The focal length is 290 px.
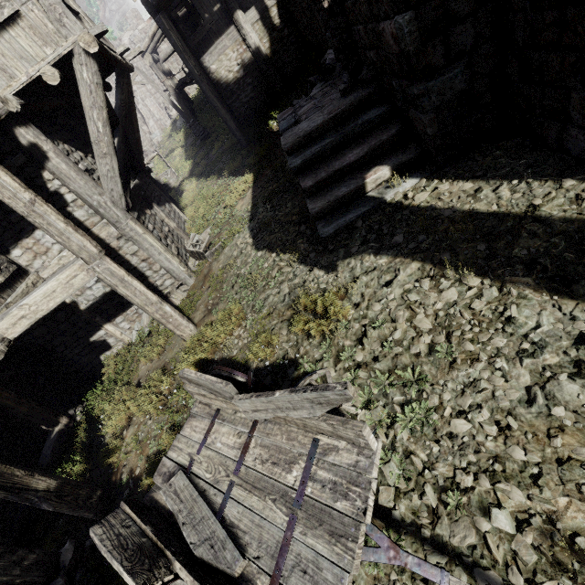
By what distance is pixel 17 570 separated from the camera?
359cm

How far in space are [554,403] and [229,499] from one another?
330 cm

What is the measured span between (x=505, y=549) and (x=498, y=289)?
2.52 m

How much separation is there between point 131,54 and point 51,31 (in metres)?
4.56

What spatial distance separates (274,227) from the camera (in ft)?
24.8

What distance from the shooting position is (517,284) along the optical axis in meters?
3.42

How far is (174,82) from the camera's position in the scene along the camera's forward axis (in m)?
23.6

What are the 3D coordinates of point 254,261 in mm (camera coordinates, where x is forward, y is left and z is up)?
(7152, 928, 749)

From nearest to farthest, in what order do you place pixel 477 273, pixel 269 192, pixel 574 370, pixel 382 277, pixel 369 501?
1. pixel 369 501
2. pixel 574 370
3. pixel 477 273
4. pixel 382 277
5. pixel 269 192

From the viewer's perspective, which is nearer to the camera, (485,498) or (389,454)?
(485,498)

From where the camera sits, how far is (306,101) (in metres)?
8.68

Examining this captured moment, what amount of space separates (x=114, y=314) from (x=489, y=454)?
9.06 m

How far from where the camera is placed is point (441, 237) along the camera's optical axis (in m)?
4.40

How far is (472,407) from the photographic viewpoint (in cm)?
302

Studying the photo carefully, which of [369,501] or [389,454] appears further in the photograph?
[389,454]

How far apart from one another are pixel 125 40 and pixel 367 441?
41.6 metres

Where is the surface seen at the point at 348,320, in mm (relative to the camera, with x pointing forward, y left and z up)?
(4527, -870, -432)

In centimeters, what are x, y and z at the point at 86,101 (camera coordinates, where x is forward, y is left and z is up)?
(607, 427, 397)

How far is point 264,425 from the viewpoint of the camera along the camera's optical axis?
3.41 m

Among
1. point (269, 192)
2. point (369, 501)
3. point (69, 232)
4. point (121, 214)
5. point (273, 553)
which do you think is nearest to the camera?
point (369, 501)

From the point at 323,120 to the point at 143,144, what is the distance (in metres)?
26.1

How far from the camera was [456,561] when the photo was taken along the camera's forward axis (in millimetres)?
2471

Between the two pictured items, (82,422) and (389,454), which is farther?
(82,422)
